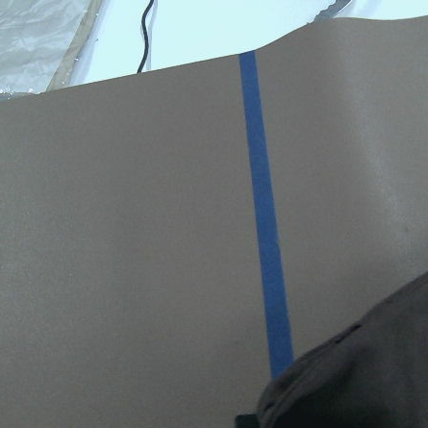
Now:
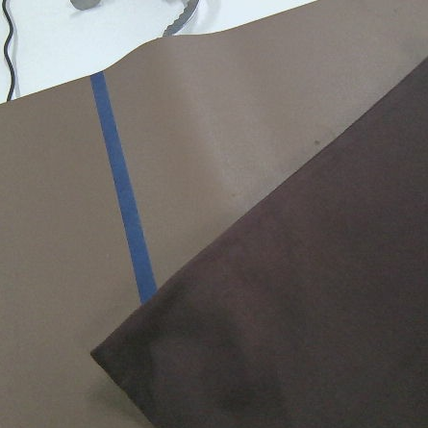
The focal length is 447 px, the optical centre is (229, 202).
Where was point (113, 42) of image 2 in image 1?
[257, 23]
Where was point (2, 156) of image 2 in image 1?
[130, 132]
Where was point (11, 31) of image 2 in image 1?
[151, 0]
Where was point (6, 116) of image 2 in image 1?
[140, 88]
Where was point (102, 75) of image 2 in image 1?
[253, 55]
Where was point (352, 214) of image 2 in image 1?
out of view
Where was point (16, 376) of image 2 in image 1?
[109, 398]
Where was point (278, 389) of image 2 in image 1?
out of view
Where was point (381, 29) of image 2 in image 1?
out of view
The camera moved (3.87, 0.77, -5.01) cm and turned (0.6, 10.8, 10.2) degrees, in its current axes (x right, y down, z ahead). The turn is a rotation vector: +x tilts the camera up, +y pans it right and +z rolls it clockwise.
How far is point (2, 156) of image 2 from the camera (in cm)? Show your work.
Same point in image 1: (130, 132)
Lens distortion: small
With the camera's turn undone = (130, 132) rotated by (-0.6, -10.8, -10.2) degrees = (26, 160)
Disparity in x = 26 - 2 = 24 px
Pixels from centre = 26 - 229 = -203 px
Depth = (focal length * move right - pixels from centre * move ahead) / disparity = (447 * 3.87 - (-203) * (-5.01)) / 24 = (1729.89 - 1017.03) / 24 = 712.86 / 24 = 29.7 cm
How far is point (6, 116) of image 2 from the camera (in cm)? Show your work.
Same point in image 1: (140, 88)
Lens distortion: small
With the camera's turn undone = (140, 88) rotated by (-0.6, -10.8, -10.2) degrees = (29, 112)
Disparity in x = 29 - 6 = 23 px
Pixels from centre = 29 - 229 = -200 px
Depth = (focal length * move right - pixels from centre * move ahead) / disparity = (447 * 3.87 - (-200) * (-5.01)) / 23 = (1729.89 - 1002) / 23 = 727.89 / 23 = 31.6 cm
